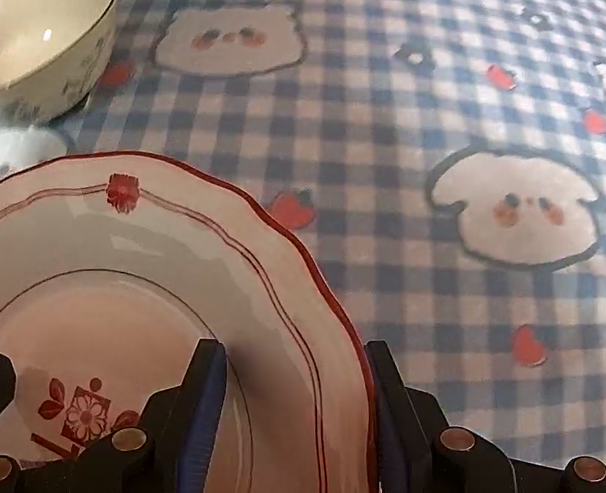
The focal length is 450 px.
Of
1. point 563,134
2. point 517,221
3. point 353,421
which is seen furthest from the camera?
point 563,134

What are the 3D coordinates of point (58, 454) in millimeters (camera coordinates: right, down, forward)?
(-83, 71, 125)

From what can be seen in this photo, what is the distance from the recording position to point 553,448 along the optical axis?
185 millimetres

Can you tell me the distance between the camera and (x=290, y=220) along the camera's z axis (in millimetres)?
226

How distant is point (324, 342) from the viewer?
10.6 cm

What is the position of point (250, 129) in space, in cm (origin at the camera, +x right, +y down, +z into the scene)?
(-2.9, -6.6, 24.7)

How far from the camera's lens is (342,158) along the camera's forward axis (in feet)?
0.79

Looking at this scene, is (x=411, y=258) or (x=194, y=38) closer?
(x=411, y=258)

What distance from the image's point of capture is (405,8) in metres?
0.30

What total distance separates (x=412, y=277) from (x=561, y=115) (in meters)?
0.17

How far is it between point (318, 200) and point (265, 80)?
0.09 m

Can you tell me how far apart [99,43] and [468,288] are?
8.91 inches

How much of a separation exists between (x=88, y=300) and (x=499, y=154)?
232 mm

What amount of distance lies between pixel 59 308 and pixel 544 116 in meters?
0.30

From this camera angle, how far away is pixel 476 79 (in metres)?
0.27

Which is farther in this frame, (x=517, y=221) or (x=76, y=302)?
(x=517, y=221)

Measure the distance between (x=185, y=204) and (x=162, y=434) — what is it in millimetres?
68

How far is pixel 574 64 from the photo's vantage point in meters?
0.29

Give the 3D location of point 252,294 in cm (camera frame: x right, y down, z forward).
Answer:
(-1.3, 1.3, 11.8)

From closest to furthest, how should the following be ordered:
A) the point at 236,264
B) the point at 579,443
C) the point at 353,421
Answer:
1. the point at 353,421
2. the point at 236,264
3. the point at 579,443

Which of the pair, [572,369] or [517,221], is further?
[517,221]

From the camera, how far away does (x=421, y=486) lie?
0.07m

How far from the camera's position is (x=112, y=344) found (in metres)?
0.14
